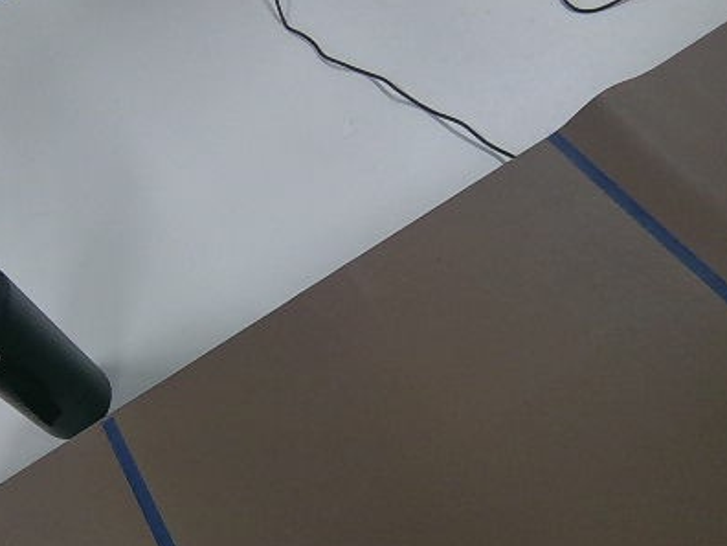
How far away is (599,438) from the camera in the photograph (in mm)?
542

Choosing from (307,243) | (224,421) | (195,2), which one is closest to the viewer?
(224,421)

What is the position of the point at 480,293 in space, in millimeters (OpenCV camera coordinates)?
(82, 15, 612)

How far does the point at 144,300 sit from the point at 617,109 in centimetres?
44.1

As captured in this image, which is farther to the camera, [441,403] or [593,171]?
[593,171]

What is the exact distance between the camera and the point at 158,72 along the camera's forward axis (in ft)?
3.111

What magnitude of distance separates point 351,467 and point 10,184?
1.799 ft

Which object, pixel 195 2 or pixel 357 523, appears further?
pixel 195 2

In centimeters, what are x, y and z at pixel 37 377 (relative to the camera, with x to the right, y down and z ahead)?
(-24.7, 7.9, 63.1)

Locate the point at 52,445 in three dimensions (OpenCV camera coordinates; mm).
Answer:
(-270, 150, 721)

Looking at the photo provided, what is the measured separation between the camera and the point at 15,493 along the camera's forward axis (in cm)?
59.0

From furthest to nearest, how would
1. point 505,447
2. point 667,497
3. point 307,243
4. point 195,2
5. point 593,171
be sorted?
point 195,2 → point 307,243 → point 593,171 → point 505,447 → point 667,497

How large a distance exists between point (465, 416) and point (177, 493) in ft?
0.662

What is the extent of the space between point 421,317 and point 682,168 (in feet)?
0.720

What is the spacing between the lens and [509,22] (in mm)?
893

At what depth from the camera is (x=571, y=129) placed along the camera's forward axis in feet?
2.210

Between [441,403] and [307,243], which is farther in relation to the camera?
[307,243]

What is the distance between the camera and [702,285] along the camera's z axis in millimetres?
587

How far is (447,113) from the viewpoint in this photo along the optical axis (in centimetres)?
84.5

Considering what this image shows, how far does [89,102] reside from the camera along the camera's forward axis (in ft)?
3.094

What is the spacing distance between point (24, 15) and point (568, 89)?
66.1cm

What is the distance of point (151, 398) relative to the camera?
0.611m

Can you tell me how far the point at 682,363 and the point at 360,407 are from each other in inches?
8.28
